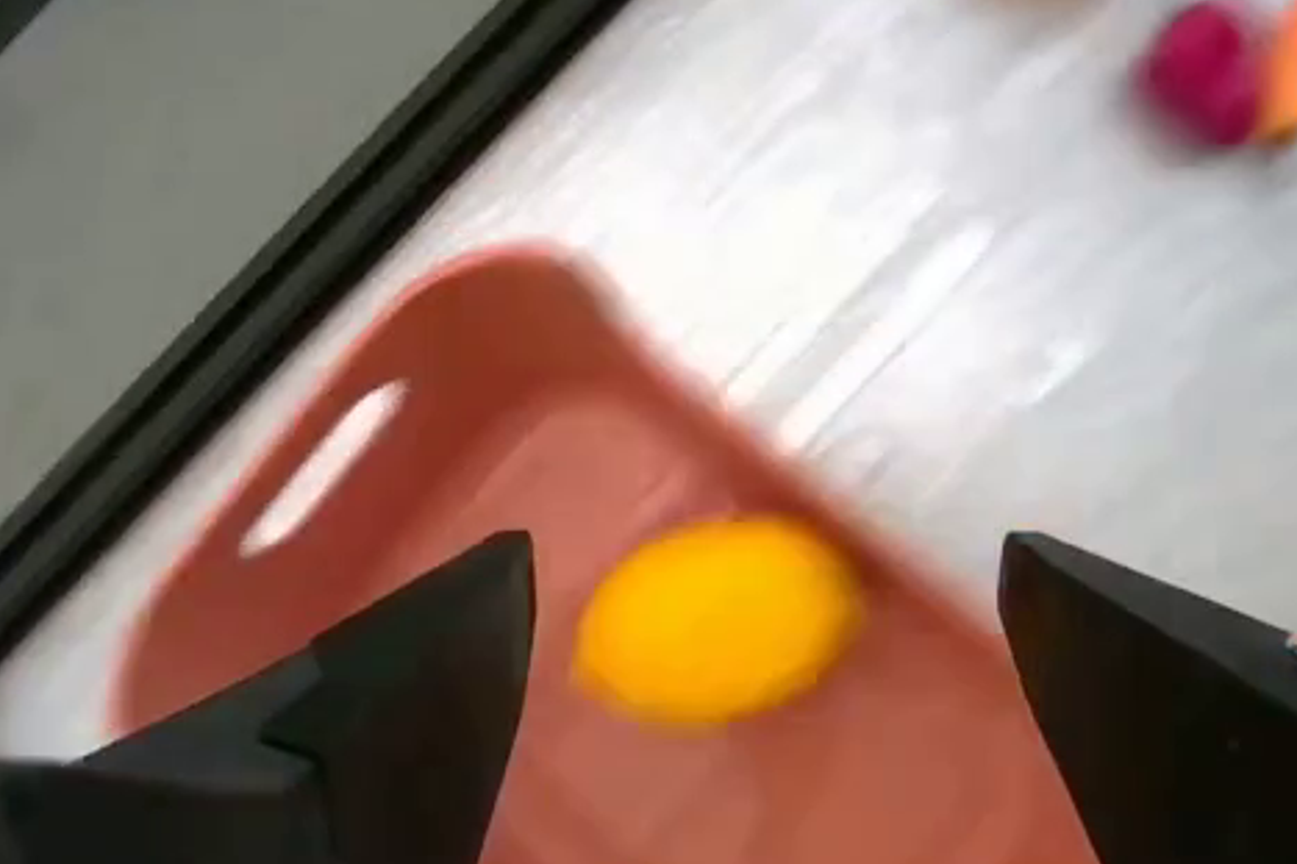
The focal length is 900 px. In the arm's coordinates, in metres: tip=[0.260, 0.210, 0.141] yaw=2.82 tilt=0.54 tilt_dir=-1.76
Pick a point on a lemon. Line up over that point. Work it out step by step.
Lemon: pixel (723, 615)
Going straight down, the gripper lands at: (769, 594)
Gap right in the image ≈ -0.010 m
Gap up in the image ≈ -0.004 m
Image right, in the arm's axes = (cos(yaw), sin(yaw)) = (cos(2.82), sin(2.82)) = (-0.949, 0.316)
Image up, in the arm's axes = (-sin(yaw), cos(yaw)) = (-0.316, -0.949)
Move = gap right · image right + gap up · image up = -0.010 · (-0.949, 0.316) + (-0.004) · (-0.316, -0.949) = (0.011, 0.001) m
Goal = tip + move = (0.260, 0.210) + (0.011, 0.001) = (0.271, 0.211) m
Length of the move = √(0.011² + 0.001²) = 0.011 m
Lined up to begin with (within 0.02 m)? 0.011 < 0.02, so yes
